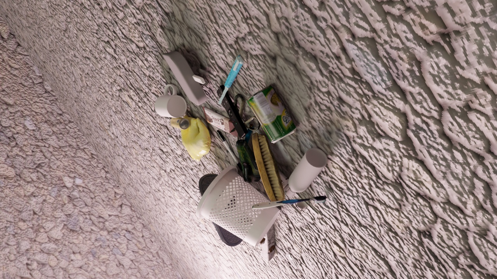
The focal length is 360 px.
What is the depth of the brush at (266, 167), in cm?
92.6
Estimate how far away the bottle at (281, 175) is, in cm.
97.7
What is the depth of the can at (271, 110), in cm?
81.6
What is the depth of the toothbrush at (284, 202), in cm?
89.8
